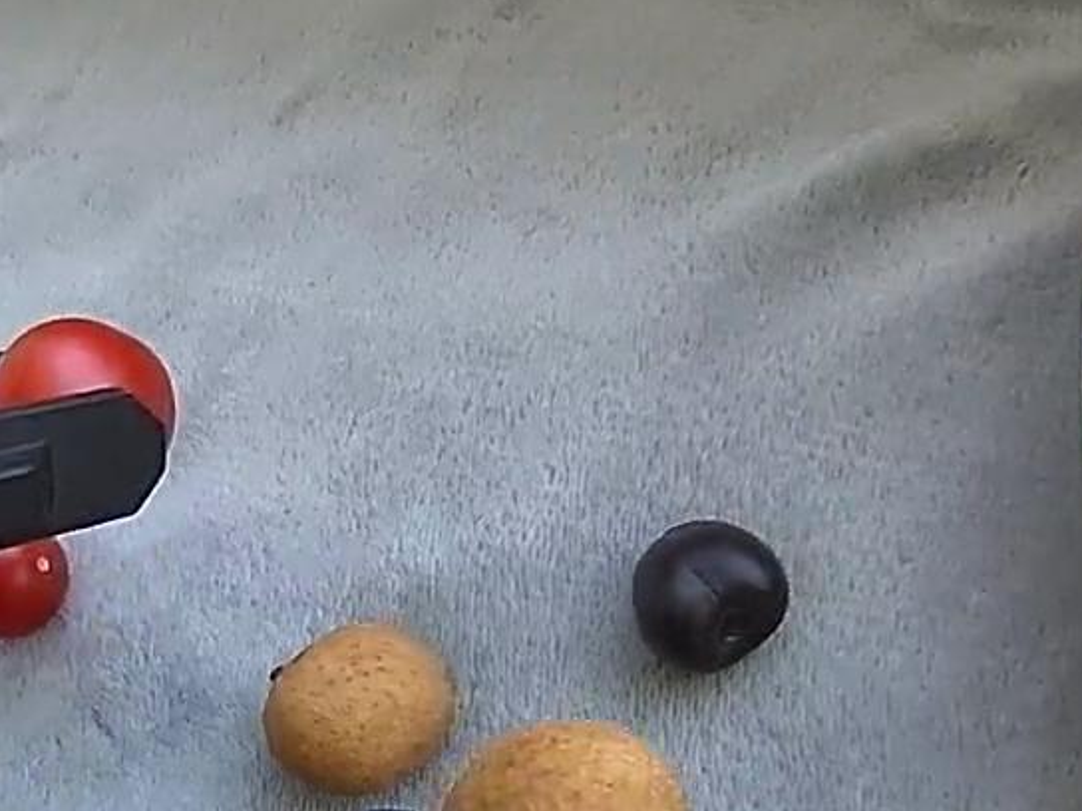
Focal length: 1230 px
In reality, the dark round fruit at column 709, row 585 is 0.023 meters wide.
